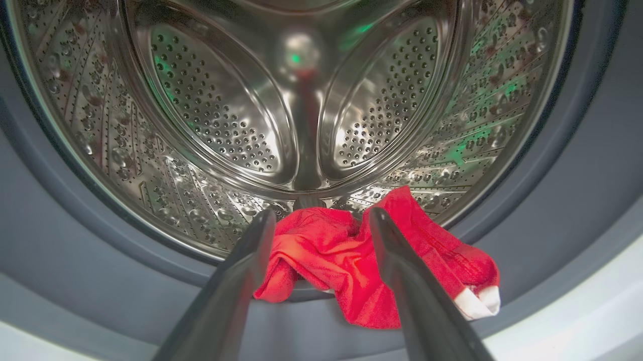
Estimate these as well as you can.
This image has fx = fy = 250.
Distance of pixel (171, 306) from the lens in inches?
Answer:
6.2 inches
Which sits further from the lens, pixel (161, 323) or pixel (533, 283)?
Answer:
Pixel (161, 323)
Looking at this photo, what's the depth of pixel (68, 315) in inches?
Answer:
4.3 inches
